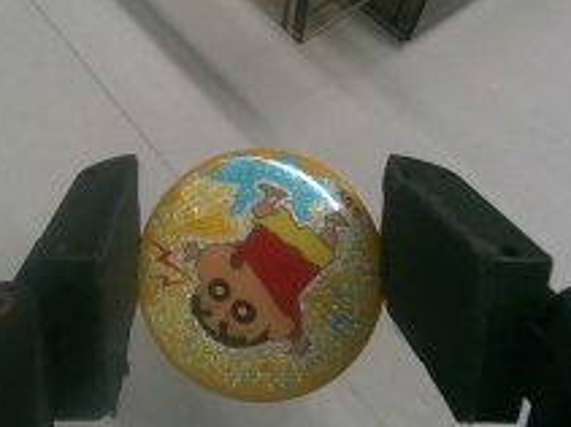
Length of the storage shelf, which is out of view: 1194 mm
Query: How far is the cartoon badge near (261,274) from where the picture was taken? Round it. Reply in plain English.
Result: The cartoon badge near (261,274) is at a depth of 3 in.
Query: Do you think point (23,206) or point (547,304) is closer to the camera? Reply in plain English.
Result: Between point (547,304) and point (23,206), the nearer to the camera turns out to be point (547,304).
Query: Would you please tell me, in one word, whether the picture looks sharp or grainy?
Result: Grainy
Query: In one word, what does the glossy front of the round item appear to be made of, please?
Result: Plastic
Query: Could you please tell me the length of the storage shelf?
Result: It is 1194 mm.
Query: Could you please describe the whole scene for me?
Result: A round, glittery badge showing an upside-down cartoon character in a red top and yellow shorts is held between two dark gripper jaws. Below it is a pale, smooth surface with thin lines. Parts of some box-like objects with see-through or shiny sides are visible at the top edge.
